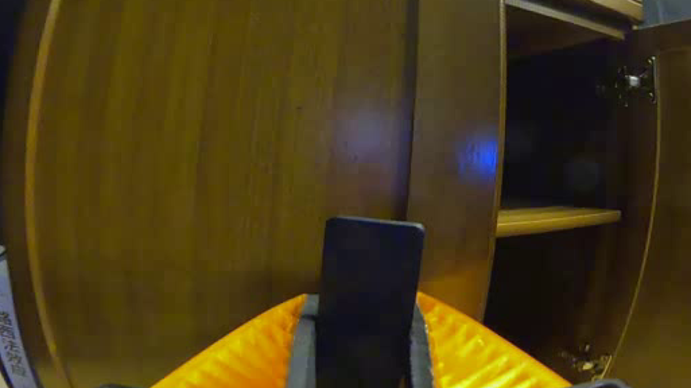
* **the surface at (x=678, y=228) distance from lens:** 32.2 cm.
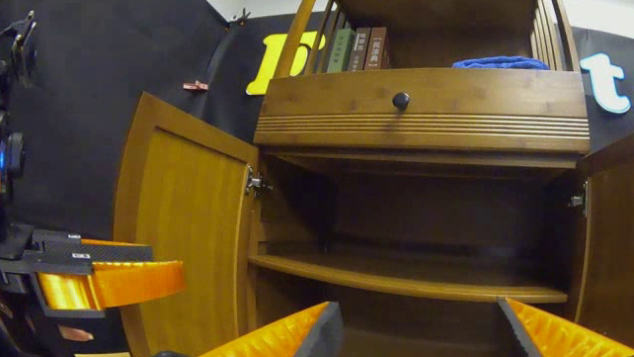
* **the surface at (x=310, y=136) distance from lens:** 50.4 cm.
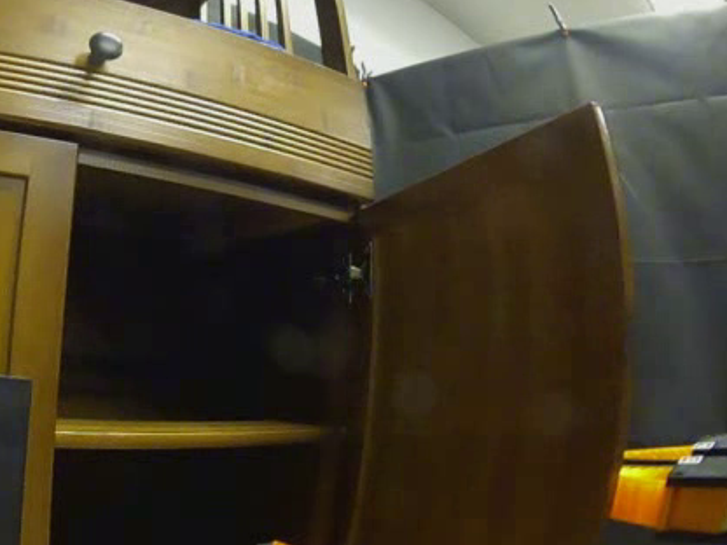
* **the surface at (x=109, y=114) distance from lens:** 34.8 cm.
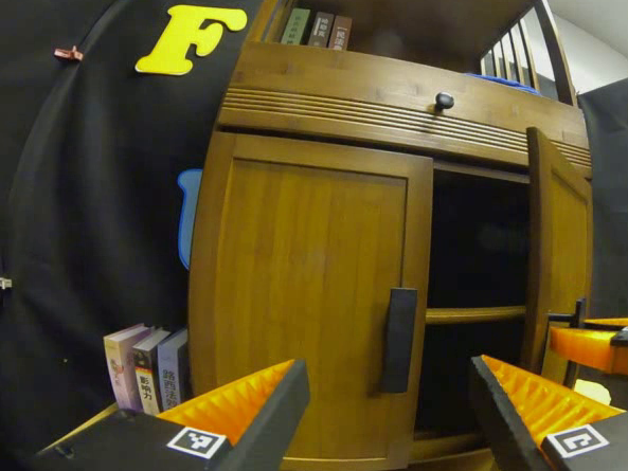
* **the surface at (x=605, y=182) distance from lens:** 97.6 cm.
